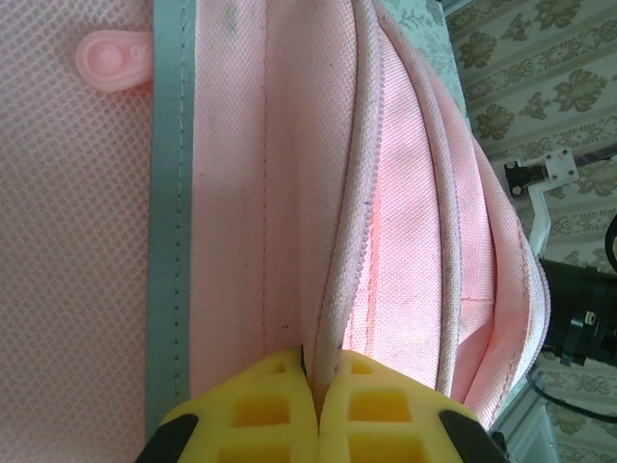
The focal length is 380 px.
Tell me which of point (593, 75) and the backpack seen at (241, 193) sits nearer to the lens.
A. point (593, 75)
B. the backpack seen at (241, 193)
B
